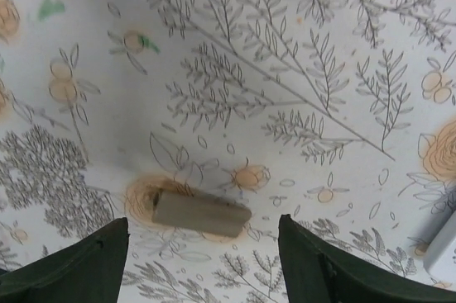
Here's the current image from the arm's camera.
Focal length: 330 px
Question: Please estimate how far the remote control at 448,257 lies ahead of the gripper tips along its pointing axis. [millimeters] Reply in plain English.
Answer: Only counting the approach direction, the remote control at 448,257 is forward of the fingertip plane by 10 mm.

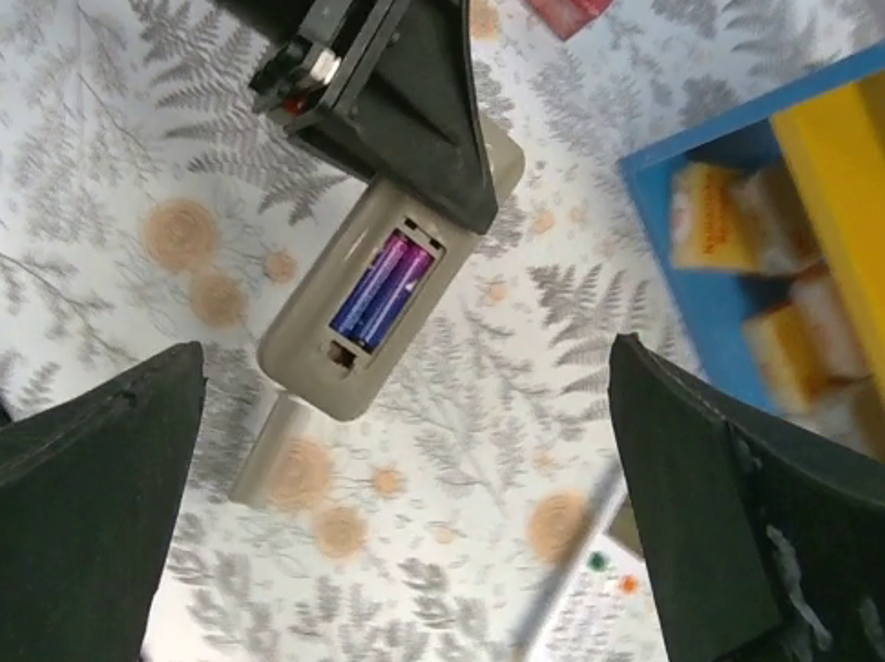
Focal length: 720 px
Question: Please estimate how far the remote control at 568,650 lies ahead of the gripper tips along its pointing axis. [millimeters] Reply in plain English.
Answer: Only counting the approach direction, the remote control at 568,650 is forward of the fingertip plane by 15 mm.

